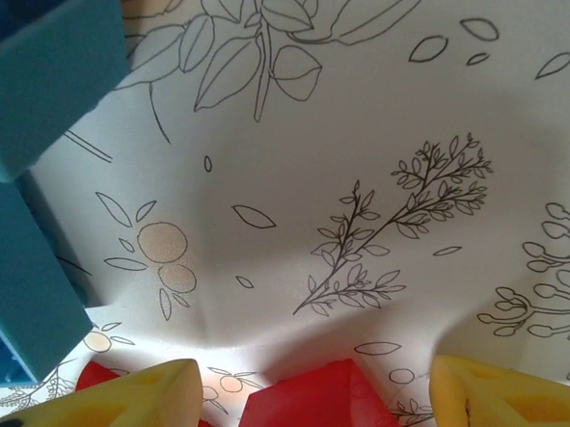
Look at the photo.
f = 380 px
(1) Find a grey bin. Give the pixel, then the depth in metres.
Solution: no grey bin visible
(2) Point to a red brick, then give the depth in metres.
Solution: (309,422), 0.08 m
